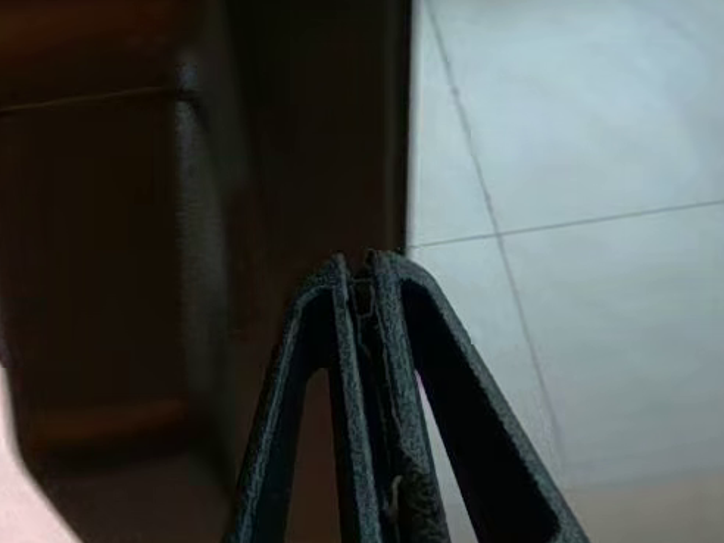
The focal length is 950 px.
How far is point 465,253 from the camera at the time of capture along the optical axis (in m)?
1.34

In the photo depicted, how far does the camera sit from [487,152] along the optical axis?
1.43 metres

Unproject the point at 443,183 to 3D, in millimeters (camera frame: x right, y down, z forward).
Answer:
(115, -127, 1402)

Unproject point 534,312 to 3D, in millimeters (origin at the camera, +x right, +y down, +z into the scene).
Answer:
(230, 57, 1298)

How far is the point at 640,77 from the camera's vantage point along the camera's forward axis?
58.89 inches

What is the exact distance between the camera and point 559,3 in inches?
61.96

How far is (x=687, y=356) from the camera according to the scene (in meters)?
1.28

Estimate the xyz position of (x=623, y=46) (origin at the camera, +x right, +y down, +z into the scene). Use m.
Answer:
(0.403, -0.349, 1.526)

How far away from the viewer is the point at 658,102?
147.4 cm

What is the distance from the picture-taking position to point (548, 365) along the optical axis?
1.26 meters

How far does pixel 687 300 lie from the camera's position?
1.32 m

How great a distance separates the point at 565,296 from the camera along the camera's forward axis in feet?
4.30
